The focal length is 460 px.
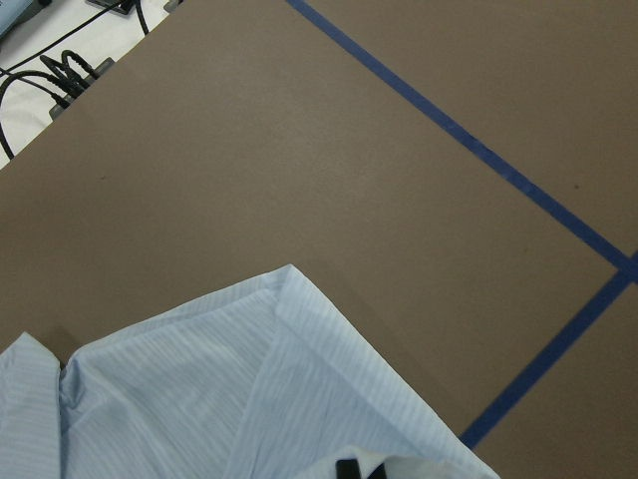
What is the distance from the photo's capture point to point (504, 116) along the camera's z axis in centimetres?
32.7

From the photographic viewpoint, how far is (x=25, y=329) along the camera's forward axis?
351 millimetres

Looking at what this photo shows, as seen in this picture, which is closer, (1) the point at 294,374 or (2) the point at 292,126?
(1) the point at 294,374

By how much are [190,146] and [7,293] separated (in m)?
0.185

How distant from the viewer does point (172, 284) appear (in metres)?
0.339

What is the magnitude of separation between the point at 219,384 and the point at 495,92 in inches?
11.14

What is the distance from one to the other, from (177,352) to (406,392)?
158 mm

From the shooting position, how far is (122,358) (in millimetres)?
329

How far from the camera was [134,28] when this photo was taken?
1.788 ft

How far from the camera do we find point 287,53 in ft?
1.231

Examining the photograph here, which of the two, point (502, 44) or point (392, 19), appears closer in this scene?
point (502, 44)

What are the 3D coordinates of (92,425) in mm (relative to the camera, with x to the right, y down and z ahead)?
(-159, 131, 321)

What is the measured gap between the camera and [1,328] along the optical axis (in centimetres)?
35.5

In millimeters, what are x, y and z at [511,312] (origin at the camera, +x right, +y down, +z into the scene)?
(121, 47, 292)

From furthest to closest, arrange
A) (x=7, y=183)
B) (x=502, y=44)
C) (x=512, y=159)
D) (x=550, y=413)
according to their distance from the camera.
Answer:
(x=7, y=183)
(x=502, y=44)
(x=512, y=159)
(x=550, y=413)

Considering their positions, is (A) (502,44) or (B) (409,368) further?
(A) (502,44)

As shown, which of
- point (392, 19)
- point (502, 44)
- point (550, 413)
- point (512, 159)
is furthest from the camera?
point (392, 19)

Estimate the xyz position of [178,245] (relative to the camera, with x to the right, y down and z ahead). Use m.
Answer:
(-0.106, 0.006, 0.347)

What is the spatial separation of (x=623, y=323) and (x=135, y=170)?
1.188 feet

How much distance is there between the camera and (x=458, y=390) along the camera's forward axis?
285 mm

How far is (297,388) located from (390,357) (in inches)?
2.49

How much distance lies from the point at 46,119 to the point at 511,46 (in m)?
0.496

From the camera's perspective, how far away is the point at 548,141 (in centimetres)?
31.6
